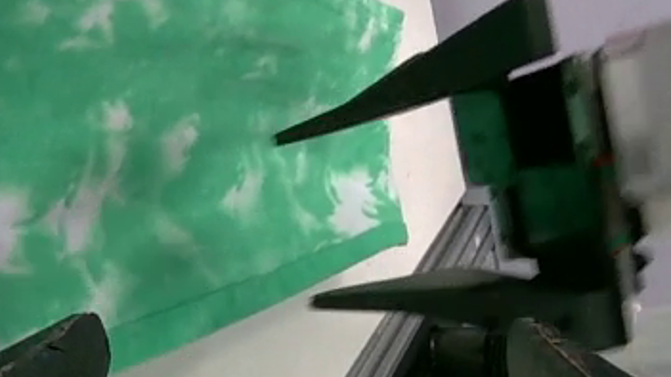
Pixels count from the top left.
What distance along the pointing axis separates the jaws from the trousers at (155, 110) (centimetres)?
~17.3 centimeters

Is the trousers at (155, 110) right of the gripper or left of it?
left

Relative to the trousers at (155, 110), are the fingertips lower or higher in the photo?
lower

